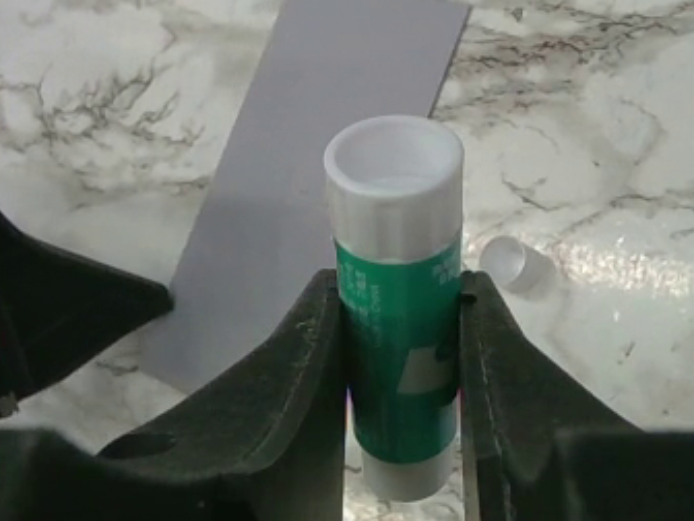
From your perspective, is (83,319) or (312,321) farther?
(83,319)

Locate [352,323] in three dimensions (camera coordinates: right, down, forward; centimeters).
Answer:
(0.1, 1.0, 12.8)

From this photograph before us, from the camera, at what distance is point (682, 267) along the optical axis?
0.978 ft

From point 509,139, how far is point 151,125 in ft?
0.71

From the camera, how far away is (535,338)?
324 millimetres

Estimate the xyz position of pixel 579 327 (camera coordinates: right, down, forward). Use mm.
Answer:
(92, 27, 316)

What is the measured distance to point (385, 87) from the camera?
1.262 feet

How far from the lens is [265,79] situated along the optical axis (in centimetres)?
42.6

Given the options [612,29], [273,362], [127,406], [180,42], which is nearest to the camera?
[273,362]

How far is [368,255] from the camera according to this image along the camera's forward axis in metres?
0.12

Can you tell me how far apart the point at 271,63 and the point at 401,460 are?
1.034 feet

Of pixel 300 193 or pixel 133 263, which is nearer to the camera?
pixel 300 193

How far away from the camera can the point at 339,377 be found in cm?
12.6

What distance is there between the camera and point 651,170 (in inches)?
12.21

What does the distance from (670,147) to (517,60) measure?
81 millimetres

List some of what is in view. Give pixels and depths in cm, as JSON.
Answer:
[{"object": "uncapped glue stick", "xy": [395, 232], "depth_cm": 11.1}]

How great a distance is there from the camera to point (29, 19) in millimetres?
543

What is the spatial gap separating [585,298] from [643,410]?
4.8cm
